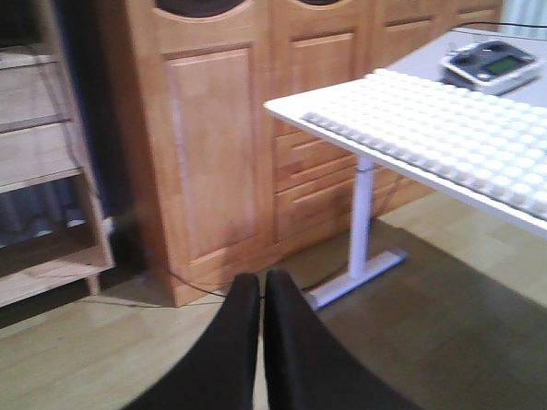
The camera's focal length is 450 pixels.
Prompt: Distance from camera to the point at (281, 185): does it exceed 0.72m?
a) No
b) Yes
Response: b

Prompt: Distance from camera to the point at (173, 113): does it exceed 3m?
a) No
b) Yes
Response: a

Prompt: Distance from camera to the point at (33, 158): does it exceed 0.6m?
a) Yes
b) No
Response: a

